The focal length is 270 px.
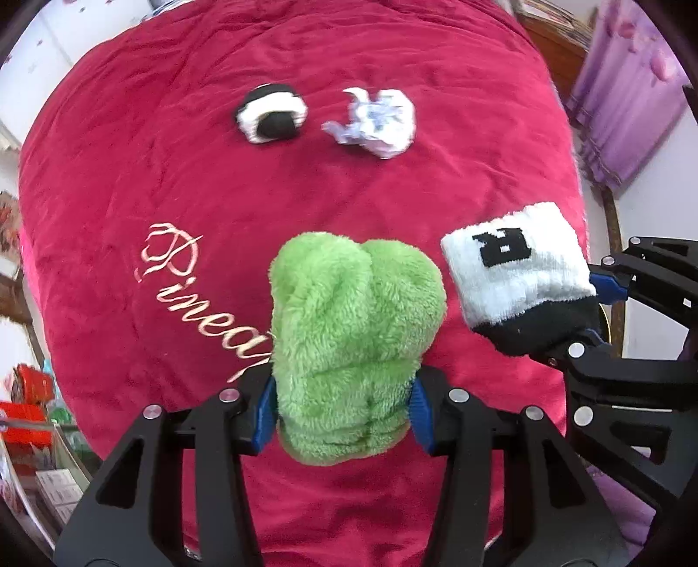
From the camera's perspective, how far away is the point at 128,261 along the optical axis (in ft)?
0.73

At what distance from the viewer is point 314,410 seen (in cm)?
7.3

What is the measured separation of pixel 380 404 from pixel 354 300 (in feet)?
0.12

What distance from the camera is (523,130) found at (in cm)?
23.6

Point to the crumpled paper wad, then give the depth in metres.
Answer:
[378,119], 0.195 metres

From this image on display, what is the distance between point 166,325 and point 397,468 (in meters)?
0.22

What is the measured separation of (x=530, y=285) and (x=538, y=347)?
0.03 metres

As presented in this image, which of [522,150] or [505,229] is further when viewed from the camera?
[522,150]

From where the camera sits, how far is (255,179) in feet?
0.79

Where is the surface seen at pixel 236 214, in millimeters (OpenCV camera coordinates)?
(-97, -60, 229)

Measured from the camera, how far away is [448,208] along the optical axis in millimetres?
206

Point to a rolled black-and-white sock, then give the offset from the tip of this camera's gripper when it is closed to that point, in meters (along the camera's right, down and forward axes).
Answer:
(271, 115), offset (-0.074, -0.206, 0.106)

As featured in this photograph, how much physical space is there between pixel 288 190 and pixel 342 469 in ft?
0.76

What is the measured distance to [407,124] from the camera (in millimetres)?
200

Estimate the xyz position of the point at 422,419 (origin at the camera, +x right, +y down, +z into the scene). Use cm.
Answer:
(2.5, 4.5, 7.4)

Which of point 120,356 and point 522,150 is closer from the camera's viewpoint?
point 120,356

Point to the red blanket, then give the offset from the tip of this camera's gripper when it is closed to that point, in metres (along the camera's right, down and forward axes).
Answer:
(130, 183), offset (-0.296, -0.169, 0.140)

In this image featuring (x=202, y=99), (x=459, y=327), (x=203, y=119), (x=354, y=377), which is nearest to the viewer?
(x=354, y=377)

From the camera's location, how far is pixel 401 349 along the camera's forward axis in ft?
0.26

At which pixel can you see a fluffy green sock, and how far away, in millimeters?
(353, 345), 73 millimeters

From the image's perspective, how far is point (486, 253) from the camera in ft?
0.32
